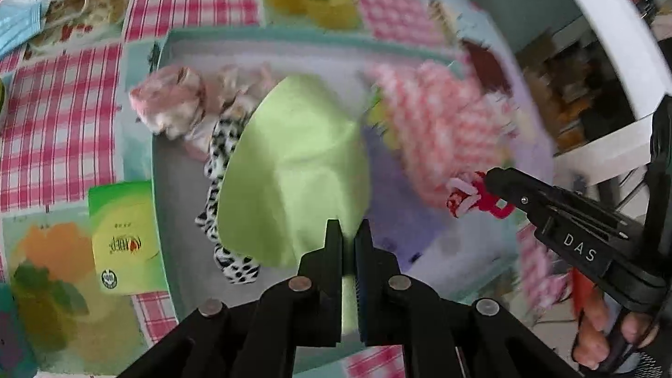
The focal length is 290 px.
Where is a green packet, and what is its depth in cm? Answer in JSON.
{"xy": [125, 240], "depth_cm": 11.6}
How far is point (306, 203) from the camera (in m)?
0.13
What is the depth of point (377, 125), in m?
0.21
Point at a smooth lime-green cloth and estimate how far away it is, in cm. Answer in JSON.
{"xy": [294, 161], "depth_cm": 13.8}
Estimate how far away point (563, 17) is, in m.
1.13
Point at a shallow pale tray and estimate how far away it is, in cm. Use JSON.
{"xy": [181, 207], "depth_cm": 15.4}
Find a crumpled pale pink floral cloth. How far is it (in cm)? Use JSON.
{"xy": [169, 101], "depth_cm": 13.5}
